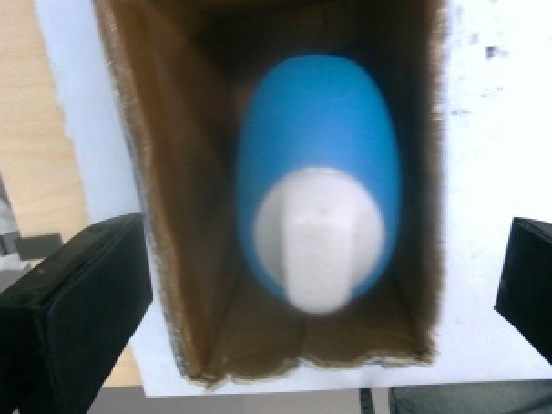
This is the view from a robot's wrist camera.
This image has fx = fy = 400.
- width across the white cap: 3.2 centimetres.
- the white cap or the box farther away: The box.
